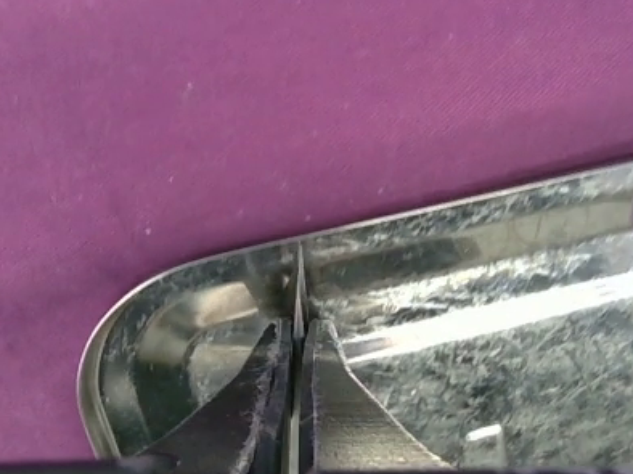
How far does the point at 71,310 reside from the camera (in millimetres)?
142

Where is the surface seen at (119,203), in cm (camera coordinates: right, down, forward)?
(-4.2, -0.7, 13.4)

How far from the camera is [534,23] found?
0.426 ft

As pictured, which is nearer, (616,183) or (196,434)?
(196,434)

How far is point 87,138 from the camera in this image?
0.128 m

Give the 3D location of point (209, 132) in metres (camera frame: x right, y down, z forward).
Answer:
(-0.022, -0.022, 0.131)

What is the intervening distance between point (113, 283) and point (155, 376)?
0.026 m

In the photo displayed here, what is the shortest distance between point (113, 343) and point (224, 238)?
0.035 m

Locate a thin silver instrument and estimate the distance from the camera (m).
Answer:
[296, 278], 0.143 m

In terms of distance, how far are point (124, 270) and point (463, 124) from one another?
0.081m

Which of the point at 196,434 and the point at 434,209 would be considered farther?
the point at 434,209

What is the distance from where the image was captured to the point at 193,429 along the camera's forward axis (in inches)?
3.40

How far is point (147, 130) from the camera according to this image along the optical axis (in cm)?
12.9

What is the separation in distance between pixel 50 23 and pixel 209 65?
0.031m

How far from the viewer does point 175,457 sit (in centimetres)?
7.5

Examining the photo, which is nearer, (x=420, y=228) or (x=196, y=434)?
(x=196, y=434)

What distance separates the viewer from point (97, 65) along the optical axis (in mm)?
124

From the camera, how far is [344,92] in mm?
131
